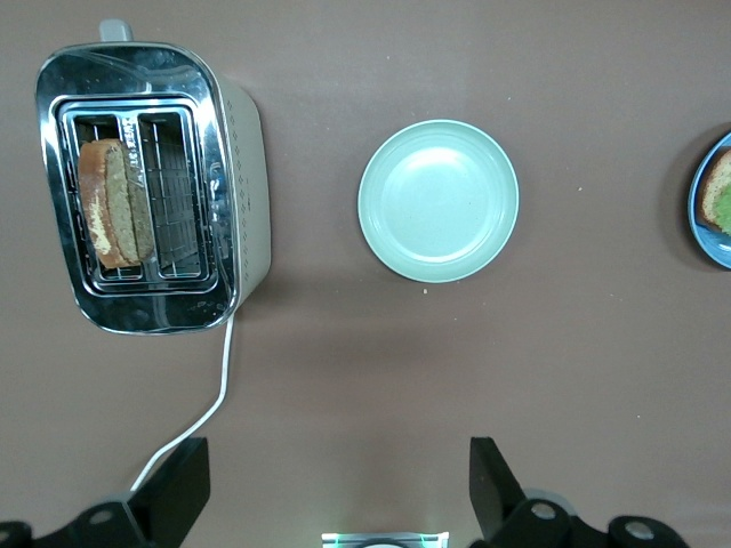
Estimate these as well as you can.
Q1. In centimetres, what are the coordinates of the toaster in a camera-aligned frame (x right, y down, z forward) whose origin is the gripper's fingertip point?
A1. [-13.8, -18.8, 19.8]

